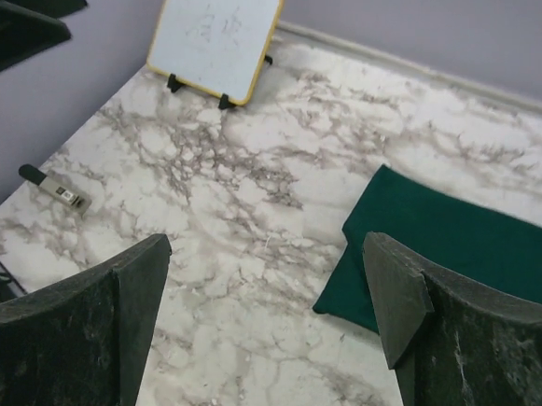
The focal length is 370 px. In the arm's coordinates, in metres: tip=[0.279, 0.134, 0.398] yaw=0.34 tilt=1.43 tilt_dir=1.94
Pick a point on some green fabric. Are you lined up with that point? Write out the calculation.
Green fabric: at (509, 254)
Going straight down, the gripper lands at: (337, 361)
Error right in the picture ≈ 0.218 m
Error up in the picture ≈ 0.099 m
Picture right, in the arm's axes = (cos(yaw), sin(yaw)) = (cos(0.34), sin(0.34)) = (0.943, 0.333)
Picture up, in the arm's axes = (-sin(yaw), cos(yaw)) = (-0.333, 0.943)
Move = error right * picture right + error up * picture up = 0.218 * (0.943, 0.333) + 0.099 * (-0.333, 0.943) = (0.173, 0.166) m
New position = tip + move = (0.279, 0.134) + (0.173, 0.166) = (0.452, 0.300) m
Distance to move = sqrt(0.173^2 + 0.166^2) = 0.240 m
Lined up (within 0.02 m)? 0.240 >= 0.02, so no
